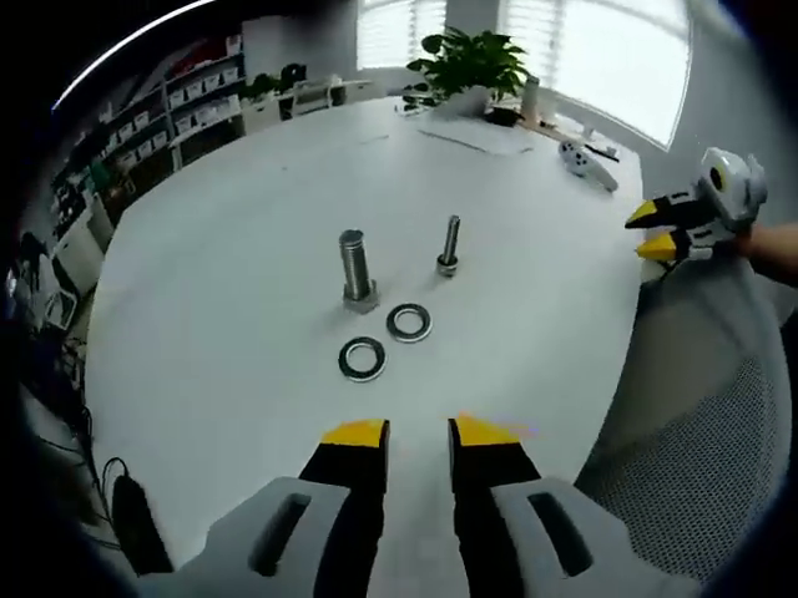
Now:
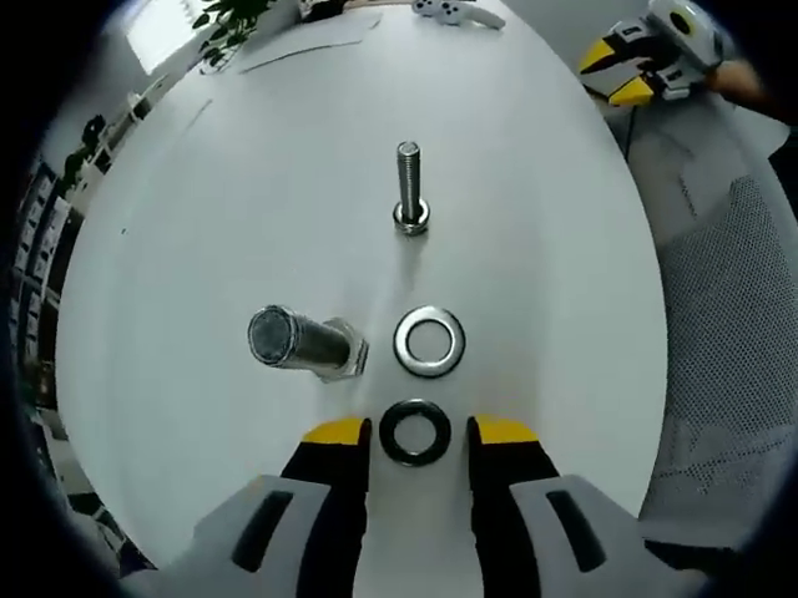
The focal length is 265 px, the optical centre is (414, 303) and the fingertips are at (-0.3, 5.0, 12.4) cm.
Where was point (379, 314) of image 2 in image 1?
[397, 295]
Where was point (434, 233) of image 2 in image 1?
[455, 281]
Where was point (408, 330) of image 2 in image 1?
[403, 310]
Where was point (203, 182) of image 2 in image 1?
[354, 183]
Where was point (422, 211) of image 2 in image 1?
[455, 262]
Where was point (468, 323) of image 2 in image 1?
[440, 328]
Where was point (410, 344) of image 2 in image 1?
[400, 317]
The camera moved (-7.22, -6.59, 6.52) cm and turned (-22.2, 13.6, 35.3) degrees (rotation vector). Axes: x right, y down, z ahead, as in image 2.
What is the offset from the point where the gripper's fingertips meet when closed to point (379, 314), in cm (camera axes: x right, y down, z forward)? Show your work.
In image 1: (397, 295)
Lens distortion: small
Without the rotation = (397, 295) rotated by (22.2, -13.6, -35.3) degrees = (295, 223)
Shift in y = 223 − 314 = -91 px
Pixels from centre = 223 − 303 = -80 px
Depth = (focal length × move down − pixels from centre × move ahead) ÷ shift = (265 × (-6.59) − (-80) × 6.52) ÷ (-91) = (-1746.35 − (-521.6)) ÷ (-91) = -1224.75 ÷ (-91) = 13.5 cm
Right of the camera = (x − centre x) × depth ÷ focal length = (379 − 414) × 13.5 ÷ 265 = -1.8 cm
Down from the camera = (y − centre y) × depth ÷ focal length = (314 − 303) × 13.5 ÷ 265 = 0.6 cm
From the fingertips = (right, down, depth) − fingertips = (-1.8, 0.6, 13.5) − (-0.3, 5.0, 12.4) = (-1.5, -4.4, 1.1) cm
Is that point where the fingertips would close? no
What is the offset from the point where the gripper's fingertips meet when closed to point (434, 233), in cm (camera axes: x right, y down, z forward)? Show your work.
In image 1: (455, 281)
Lens distortion: small
Without the rotation = (455, 281) rotated by (22.2, -13.6, -35.3) degrees = (339, 172)
Shift in x = 339 − 434 = -95 px
Pixels from centre = 339 − 414 = -75 px
Depth = (focal length × move right − pixels from centre × move ahead) ÷ shift = (265 × (-7.22) − (-75) × 6.52) ÷ (-95) = (-1913.3 − (-489)) ÷ (-95) = -1424.3 ÷ (-95) = 15.0 cm
Right of the camera = (x − centre x) × depth ÷ focal length = (434 − 414) × 15.0 ÷ 265 = 1.1 cm
Down from the camera = (y − centre y) × depth ÷ focal length = (233 − 303) × 15.0 ÷ 265 = -4.0 cm
From the fingertips = (right, down, depth) − fingertips = (1.1, -4.0, 15.0) − (-0.3, 5.0, 12.4) = (1.4, -9.0, 2.6) cm
Is that point where the fingertips would close? no
